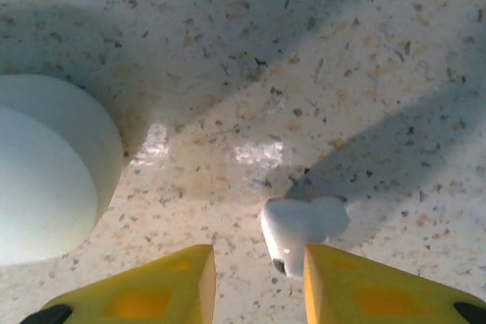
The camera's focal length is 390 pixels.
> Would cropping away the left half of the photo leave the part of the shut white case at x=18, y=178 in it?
No
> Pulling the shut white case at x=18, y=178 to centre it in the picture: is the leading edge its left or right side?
Right
